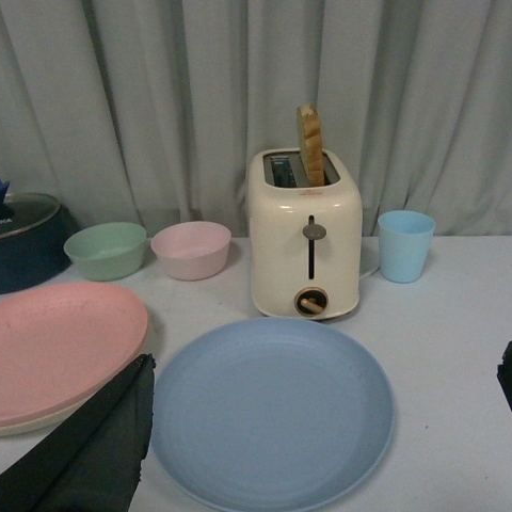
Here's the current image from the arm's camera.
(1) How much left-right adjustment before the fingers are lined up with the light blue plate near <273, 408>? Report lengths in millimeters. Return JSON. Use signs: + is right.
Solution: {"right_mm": -11}
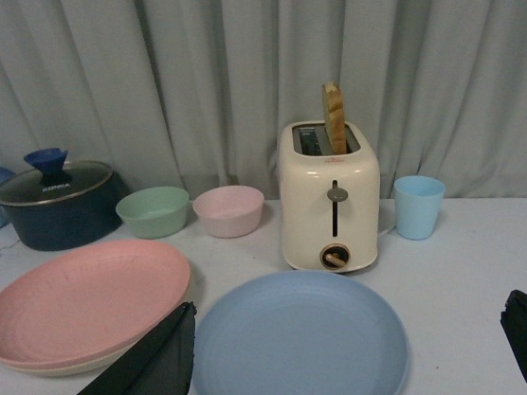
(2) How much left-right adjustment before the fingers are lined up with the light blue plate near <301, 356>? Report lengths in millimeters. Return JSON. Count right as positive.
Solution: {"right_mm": -11}
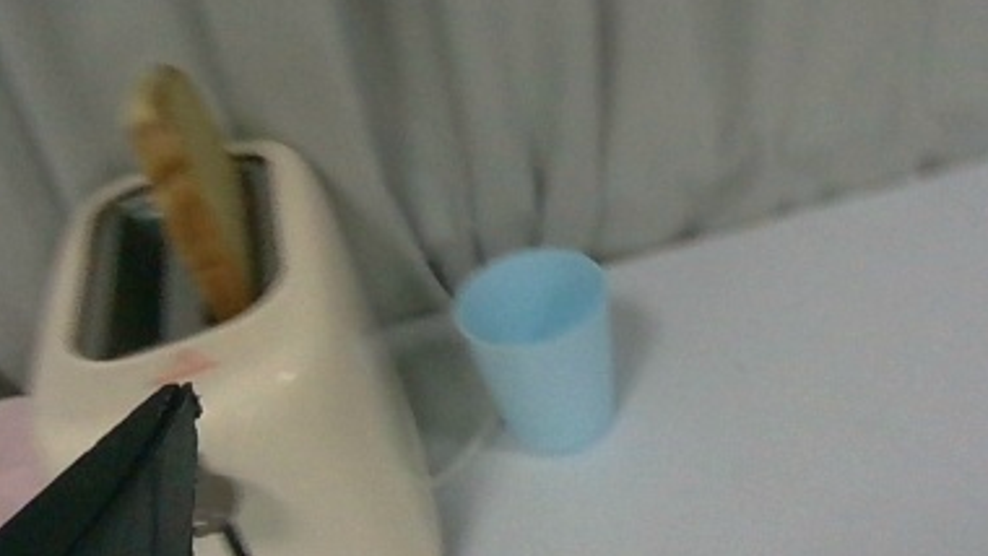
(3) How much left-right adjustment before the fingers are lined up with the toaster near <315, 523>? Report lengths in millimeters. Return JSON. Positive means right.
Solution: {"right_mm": -77}
